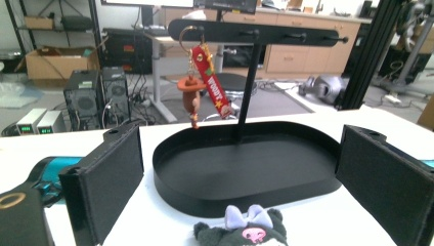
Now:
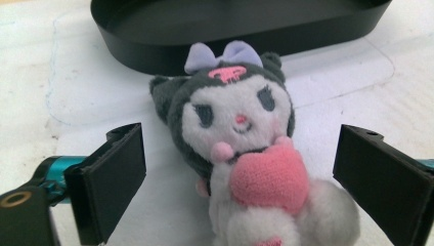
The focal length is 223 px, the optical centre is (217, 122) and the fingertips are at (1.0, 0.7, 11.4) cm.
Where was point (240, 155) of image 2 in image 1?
out of view
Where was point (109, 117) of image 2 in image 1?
out of view
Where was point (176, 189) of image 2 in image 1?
out of view
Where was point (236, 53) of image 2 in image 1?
[256, 215]
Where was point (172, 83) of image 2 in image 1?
[214, 232]
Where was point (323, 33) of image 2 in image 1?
[307, 190]
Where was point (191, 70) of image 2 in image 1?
[231, 228]
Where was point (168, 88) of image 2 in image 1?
[212, 236]
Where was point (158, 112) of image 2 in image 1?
out of view
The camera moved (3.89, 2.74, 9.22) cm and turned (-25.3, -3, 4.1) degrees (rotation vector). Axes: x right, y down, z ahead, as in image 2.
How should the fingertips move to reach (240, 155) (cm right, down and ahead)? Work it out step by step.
In image 1: out of view, so can't triangulate
Depth by eye ≈ 8.8 cm
Right of the camera = (x - centre x) · depth / focal length = (240 - 217) · 8.8 / 223 = 0.9 cm
Down from the camera = (y - centre y) · depth / focal length = (155 - 122) · 8.8 / 223 = 1.3 cm
From the fingertips = (right, down, depth) - fingertips = (0.9, 1.3, 8.8) - (1.0, 0.7, 11.4) = (-0.1, 0.6, -2.6) cm
Is that point where the fingertips would close? maybe
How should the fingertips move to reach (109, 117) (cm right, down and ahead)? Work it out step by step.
In image 1: out of view, so can't triangulate
Depth by eye ≈ 15.6 cm
Right of the camera = (x - centre x) · depth / focal length = (109 - 217) · 15.6 / 223 = -7.6 cm
Down from the camera = (y - centre y) · depth / focal length = (117 - 122) · 15.6 / 223 = -0.3 cm
From the fingertips = (right, down, depth) - fingertips = (-7.6, -0.3, 15.6) - (1.0, 0.7, 11.4) = (-8.6, -1.0, 4.2) cm
Is that point where the fingertips would close? no
